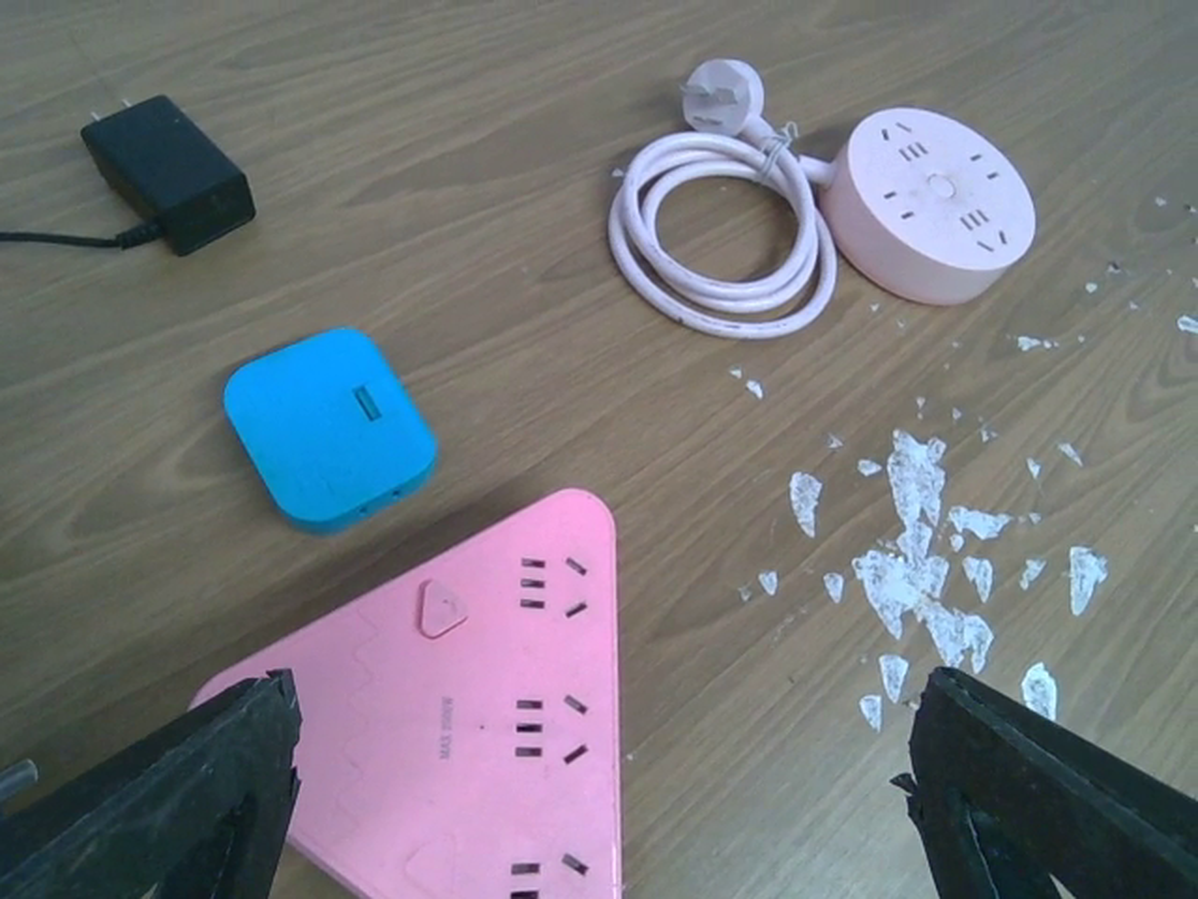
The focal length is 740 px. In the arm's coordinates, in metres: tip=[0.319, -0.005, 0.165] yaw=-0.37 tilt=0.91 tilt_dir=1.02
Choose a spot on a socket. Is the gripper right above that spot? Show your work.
Socket: at (925, 205)
Spot straight below the gripper: (510, 766)
Offset right in the picture ≈ 0.185 m
Offset up in the picture ≈ 0.241 m
Picture right, in the arm's axes = (cos(yaw), sin(yaw)) = (cos(-0.37), sin(-0.37)) = (0.932, -0.362)
Picture up, in the arm's axes = (-sin(yaw), cos(yaw)) = (0.362, 0.932)
Move = offset right × picture right + offset up × picture up = 0.185 × (0.932, -0.362) + 0.241 × (0.362, 0.932) = (0.260, 0.158) m
Target = tip + move = (0.319, -0.005) + (0.260, 0.158) = (0.579, 0.153) m
Length of the move = √(0.260² + 0.158²) = 0.304 m
Lined up (within 0.02 m)? 0.304 ≥ 0.02, so no
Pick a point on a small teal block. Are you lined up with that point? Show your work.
Small teal block: at (330, 429)
Spot straight below the gripper: (510, 766)
Offset right in the picture ≈ -0.064 m
Offset up in the picture ≈ 0.106 m
Picture right, in the arm's axes = (cos(yaw), sin(yaw)) = (cos(-0.37), sin(-0.37)) = (0.932, -0.362)
Picture up, in the arm's axes = (-sin(yaw), cos(yaw)) = (0.362, 0.932)
Move = offset right × picture right + offset up × picture up = -0.064 × (0.932, -0.362) + 0.106 × (0.362, 0.932) = (-0.021, 0.122) m
Target = tip + move = (0.319, -0.005) + (-0.021, 0.122) = (0.298, 0.117) m
Length of the move = √((-0.021)² + 0.122²) = 0.124 m
Lined up (within 0.02 m)? 0.124 ≥ 0.02, so no
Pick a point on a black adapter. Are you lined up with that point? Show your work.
Black adapter: at (156, 158)
Spot straight below the gripper: (510, 766)
Offset right in the picture ≈ -0.137 m
Offset up in the picture ≈ 0.205 m
Picture right, in the arm's axes = (cos(yaw), sin(yaw)) = (cos(-0.37), sin(-0.37)) = (0.932, -0.362)
Picture up, in the arm's axes = (-sin(yaw), cos(yaw)) = (0.362, 0.932)
Move = offset right × picture right + offset up × picture up = -0.137 × (0.932, -0.362) + 0.205 × (0.362, 0.932) = (-0.053, 0.241) m
Target = tip + move = (0.319, -0.005) + (-0.053, 0.241) = (0.266, 0.236) m
Length of the move = √((-0.053)² + 0.241²) = 0.247 m
Lined up (within 0.02 m)? 0.247 ≥ 0.02, so no
